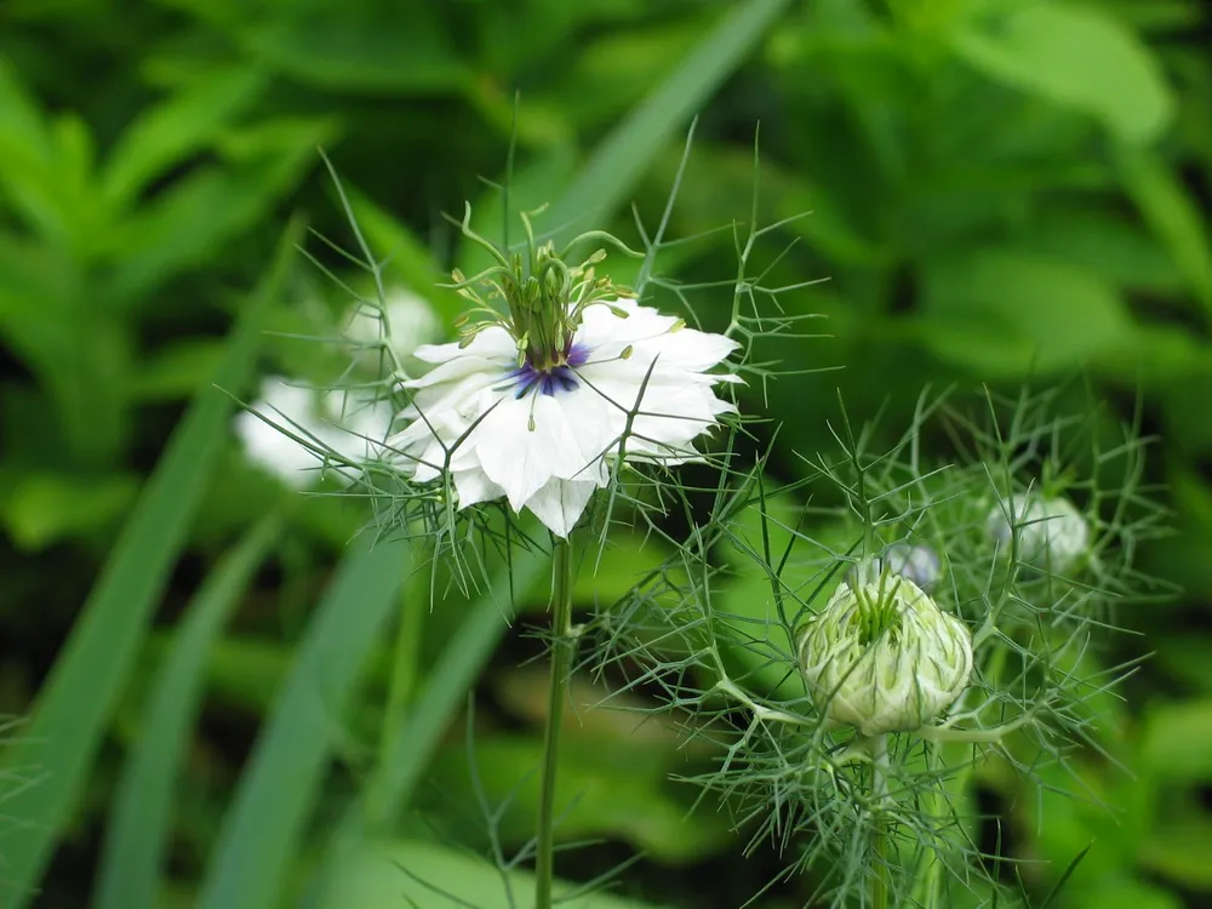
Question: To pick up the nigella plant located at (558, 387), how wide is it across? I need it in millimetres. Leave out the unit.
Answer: 42

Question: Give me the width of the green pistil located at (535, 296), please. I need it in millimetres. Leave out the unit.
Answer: 19

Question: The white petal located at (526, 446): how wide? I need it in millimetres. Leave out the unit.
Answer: 11

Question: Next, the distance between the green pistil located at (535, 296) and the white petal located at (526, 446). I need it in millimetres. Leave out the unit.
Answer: 23

